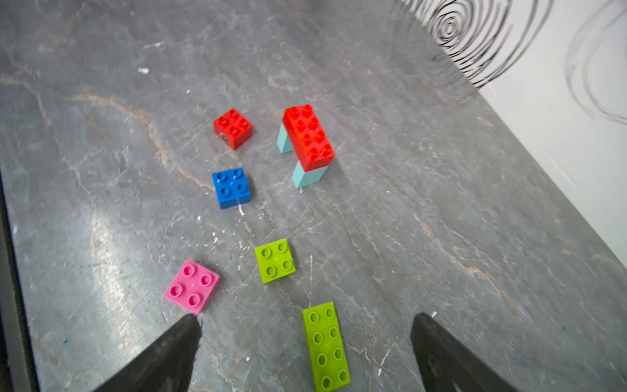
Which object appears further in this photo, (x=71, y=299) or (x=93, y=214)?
(x=93, y=214)

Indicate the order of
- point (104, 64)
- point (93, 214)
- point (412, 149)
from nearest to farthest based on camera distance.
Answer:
point (93, 214)
point (104, 64)
point (412, 149)

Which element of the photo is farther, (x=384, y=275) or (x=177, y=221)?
(x=384, y=275)

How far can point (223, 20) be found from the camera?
0.34 meters

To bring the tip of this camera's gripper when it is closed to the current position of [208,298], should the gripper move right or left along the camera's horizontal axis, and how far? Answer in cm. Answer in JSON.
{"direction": "left", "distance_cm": 8.5}

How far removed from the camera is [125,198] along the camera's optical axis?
0.21 metres

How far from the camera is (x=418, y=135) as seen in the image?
356 mm

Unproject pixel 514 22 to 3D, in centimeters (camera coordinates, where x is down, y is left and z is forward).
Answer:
(-30.6, -39.6, 41.6)

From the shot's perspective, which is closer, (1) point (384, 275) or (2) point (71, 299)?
(2) point (71, 299)

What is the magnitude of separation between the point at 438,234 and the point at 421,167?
96 mm

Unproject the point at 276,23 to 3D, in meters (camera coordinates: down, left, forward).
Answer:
(-0.271, 0.052, 0.369)

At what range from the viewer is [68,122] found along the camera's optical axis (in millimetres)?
224

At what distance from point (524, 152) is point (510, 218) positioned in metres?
0.17

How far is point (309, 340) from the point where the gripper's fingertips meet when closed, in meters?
0.13

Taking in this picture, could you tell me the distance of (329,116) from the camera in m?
0.32

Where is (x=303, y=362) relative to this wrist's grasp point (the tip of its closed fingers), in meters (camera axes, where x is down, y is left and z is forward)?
(0.093, 0.004, 0.105)

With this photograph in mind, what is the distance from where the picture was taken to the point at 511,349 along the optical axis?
25.9 centimetres

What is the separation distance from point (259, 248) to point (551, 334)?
385 mm

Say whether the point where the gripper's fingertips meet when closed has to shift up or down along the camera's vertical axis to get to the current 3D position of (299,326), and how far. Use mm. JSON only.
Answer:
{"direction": "down", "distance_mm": 67}

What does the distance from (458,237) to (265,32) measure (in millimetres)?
410

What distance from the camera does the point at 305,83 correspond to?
13.12 inches

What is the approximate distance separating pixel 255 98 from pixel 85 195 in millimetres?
206

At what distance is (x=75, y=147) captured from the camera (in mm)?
217

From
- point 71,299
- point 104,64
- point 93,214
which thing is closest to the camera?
point 71,299

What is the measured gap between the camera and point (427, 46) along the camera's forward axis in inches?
18.48

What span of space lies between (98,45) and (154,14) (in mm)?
88

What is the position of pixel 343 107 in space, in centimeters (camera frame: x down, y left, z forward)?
(-12.5, -5.5, 33.5)
